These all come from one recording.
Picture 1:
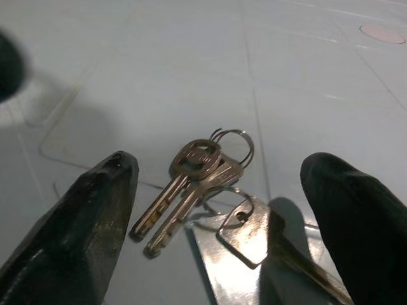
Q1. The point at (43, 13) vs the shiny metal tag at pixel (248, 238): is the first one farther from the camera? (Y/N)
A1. Y.

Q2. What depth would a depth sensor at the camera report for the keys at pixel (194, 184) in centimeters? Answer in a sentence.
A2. The camera sees the keys at pixel (194, 184) at a depth of 11.1 cm.

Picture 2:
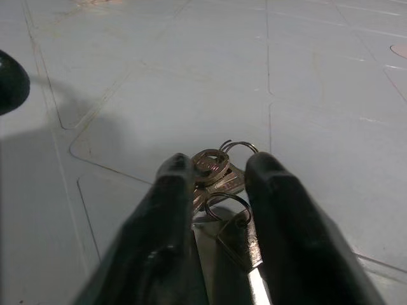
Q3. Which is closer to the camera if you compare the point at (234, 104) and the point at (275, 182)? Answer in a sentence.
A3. Between the point at (234, 104) and the point at (275, 182), the one closer to the camera is the point at (275, 182).

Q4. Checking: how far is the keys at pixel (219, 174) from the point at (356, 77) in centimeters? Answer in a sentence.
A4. Between the keys at pixel (219, 174) and the point at (356, 77), the distance is 16.5 cm.

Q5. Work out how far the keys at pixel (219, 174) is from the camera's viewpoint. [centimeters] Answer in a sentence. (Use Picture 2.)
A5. The range from the camera to the keys at pixel (219, 174) is 12.2 cm.

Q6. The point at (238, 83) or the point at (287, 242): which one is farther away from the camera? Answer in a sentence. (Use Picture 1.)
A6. From the camera's viewpoint, the farther of the point at (238, 83) and the point at (287, 242) is the point at (238, 83).

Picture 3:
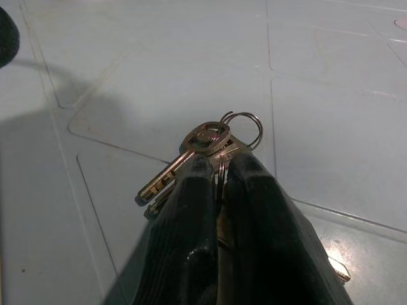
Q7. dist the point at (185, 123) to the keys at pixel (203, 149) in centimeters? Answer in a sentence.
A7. The straight-line distance between the point at (185, 123) and the keys at pixel (203, 149) is 2.4 cm.

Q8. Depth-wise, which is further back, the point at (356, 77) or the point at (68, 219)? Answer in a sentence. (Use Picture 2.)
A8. Ranking the point at (356, 77) and the point at (68, 219) by depth, the farther comes out as the point at (356, 77).

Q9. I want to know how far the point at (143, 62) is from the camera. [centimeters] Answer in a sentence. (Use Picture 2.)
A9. Measured from the camera, the point at (143, 62) is 20.4 cm away.

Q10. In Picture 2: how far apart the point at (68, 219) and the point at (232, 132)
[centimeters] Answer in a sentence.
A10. The point at (232, 132) lies at a distance from the point at (68, 219) of about 9.4 cm.

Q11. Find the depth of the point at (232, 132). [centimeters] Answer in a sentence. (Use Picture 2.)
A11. From the lens, the point at (232, 132) is about 15.2 cm away.

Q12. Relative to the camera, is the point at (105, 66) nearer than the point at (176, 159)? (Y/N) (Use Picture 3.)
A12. N.

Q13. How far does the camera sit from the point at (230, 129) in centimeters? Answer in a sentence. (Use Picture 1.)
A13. As far as I can tell, the point at (230, 129) is 14.0 cm from the camera.

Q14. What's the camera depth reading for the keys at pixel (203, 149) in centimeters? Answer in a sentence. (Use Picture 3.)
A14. From where the picture was taken, the keys at pixel (203, 149) are about 11.9 cm away.

